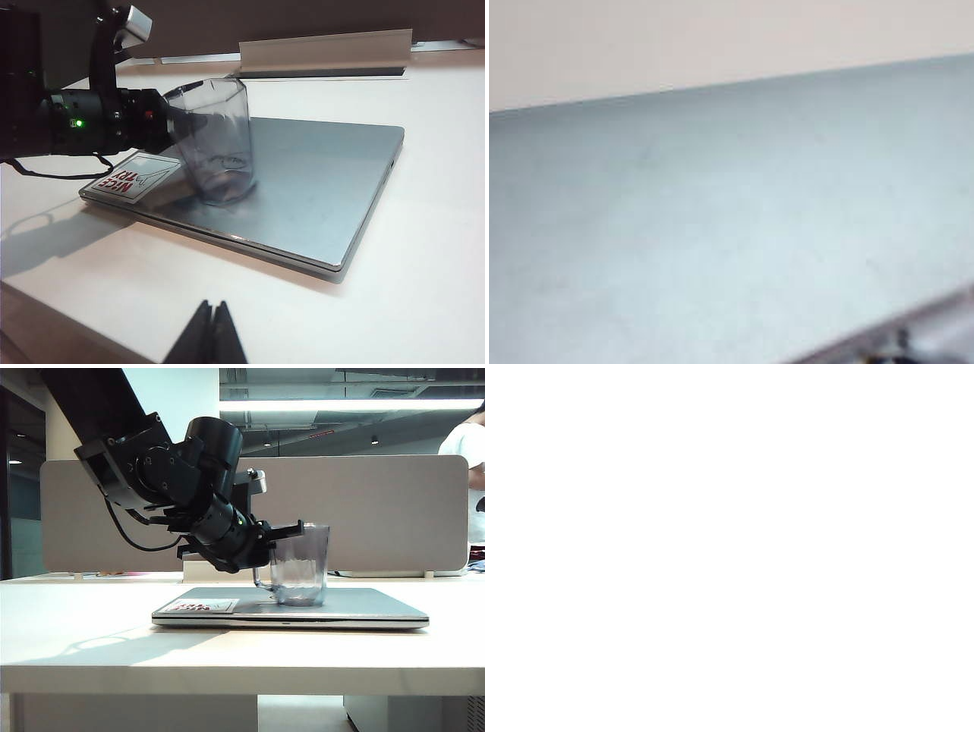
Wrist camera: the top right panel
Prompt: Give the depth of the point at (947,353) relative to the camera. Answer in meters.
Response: Maybe 0.169 meters.

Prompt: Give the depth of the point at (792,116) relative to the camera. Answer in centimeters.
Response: 21.6 centimeters or so.

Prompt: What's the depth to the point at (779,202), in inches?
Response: Approximately 7.7 inches.

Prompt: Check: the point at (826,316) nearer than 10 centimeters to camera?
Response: Nope

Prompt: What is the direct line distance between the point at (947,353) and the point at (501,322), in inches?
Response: 4.0 inches

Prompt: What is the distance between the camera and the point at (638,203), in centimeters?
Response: Looks like 19.2 centimeters.

